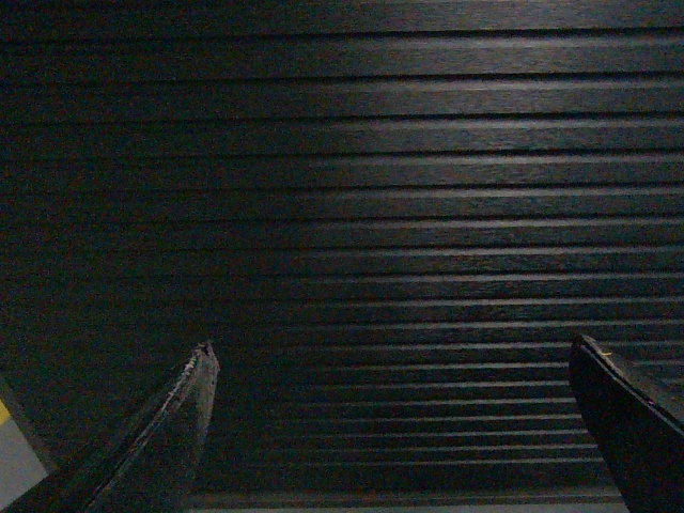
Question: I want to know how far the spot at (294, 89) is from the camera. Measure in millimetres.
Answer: 260 millimetres

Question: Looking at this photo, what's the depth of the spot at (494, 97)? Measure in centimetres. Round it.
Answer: 26 centimetres

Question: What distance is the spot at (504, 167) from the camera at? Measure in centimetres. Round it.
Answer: 29 centimetres

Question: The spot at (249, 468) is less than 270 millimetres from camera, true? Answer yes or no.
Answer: No

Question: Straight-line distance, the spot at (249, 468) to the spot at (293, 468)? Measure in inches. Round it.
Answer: 2 inches

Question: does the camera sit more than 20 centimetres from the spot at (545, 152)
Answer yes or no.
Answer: Yes

